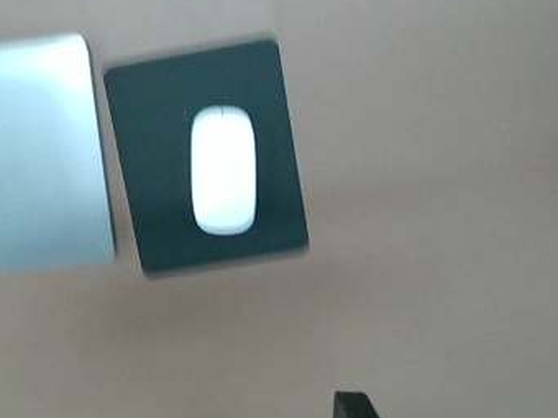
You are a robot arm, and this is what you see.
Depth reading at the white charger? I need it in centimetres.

Not in frame

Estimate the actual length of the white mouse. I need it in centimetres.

About 12.1 cm

